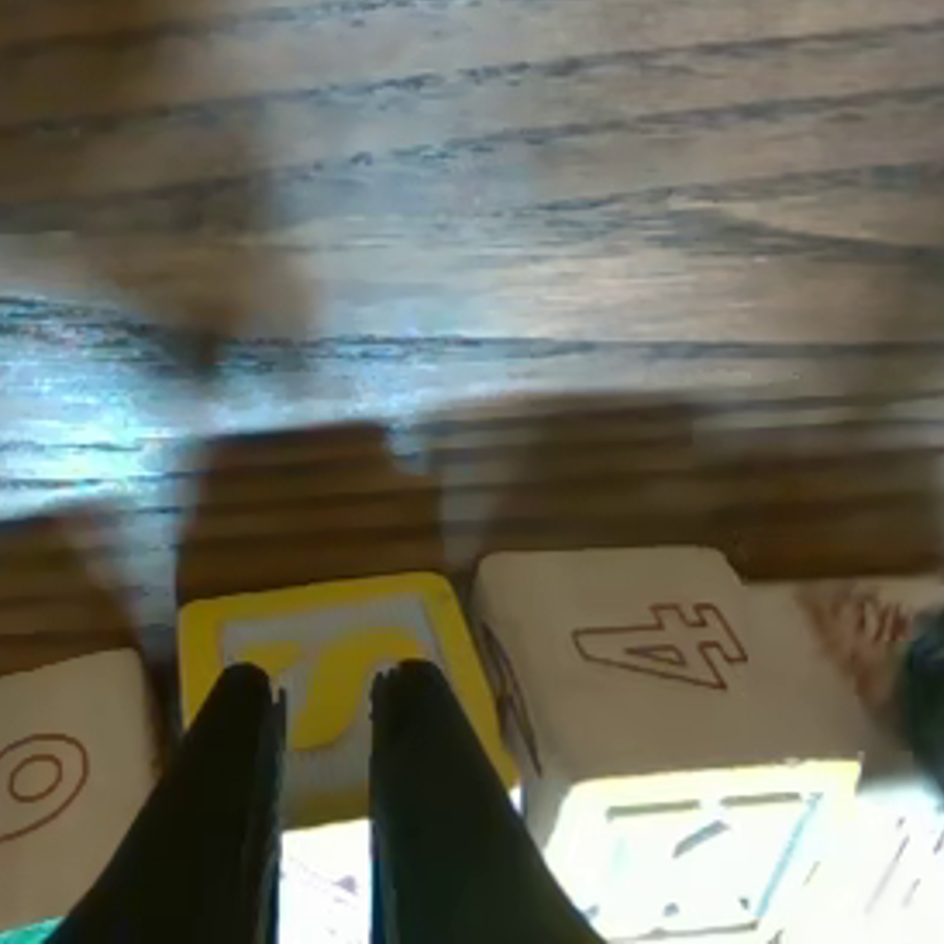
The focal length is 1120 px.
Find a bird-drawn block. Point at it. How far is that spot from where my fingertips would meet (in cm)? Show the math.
Where the fingertips would meet: at (299, 722), depth ≈ 9.5 cm
Bird-drawn block: at (687, 756), depth ≈ 10.2 cm
Forward = object depth - fingertip depth = 10.2 - 9.5 = 0.7 cm
Right of the fingertips ≈ 3.5 cm
Down from the fingertips ≈ 0.6 cm
Straight-line distance = √(forward² + right² + down²) = √(0.7² + 3.5² + 0.6²) = 3.6 cm
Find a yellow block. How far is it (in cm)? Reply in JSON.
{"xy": [325, 632], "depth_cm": 11.5}
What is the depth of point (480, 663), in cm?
11.8
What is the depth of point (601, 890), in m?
0.107
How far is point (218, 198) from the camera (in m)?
0.098
